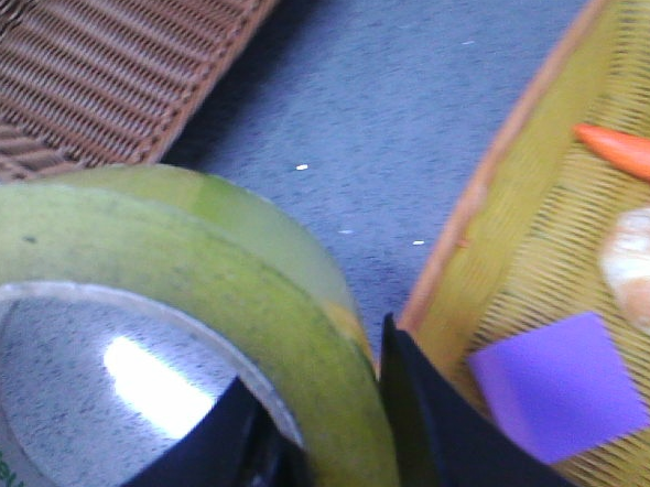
Prompt: Which has more distance from the camera: point (160, 188) or point (524, 119)? Answer in JSON.
Response: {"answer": "point (524, 119)"}

Prompt: how far point (551, 219) from point (524, 119)
I need it in inches. Answer in JSON.
Response: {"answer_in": 3.1}

Prompt: Say the depth of point (442, 36). I need it in inches. Answer in JSON.
Response: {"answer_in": 17.3}

Prompt: Which has more distance from the camera: point (551, 219) or point (8, 49)? Answer in JSON.
Response: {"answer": "point (8, 49)"}

Prompt: Determine whether point (586, 42) is located at a distance greater than 9 inches from the camera. Answer in JSON.
Response: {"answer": true}

Prompt: distance from camera to point (578, 26), in inches? Answer in JSON.
Response: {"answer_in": 13.9}

Prompt: How long would a straight line from point (8, 49) to point (160, 188) be, in inches? Answer in JSON.
Response: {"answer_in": 17.8}

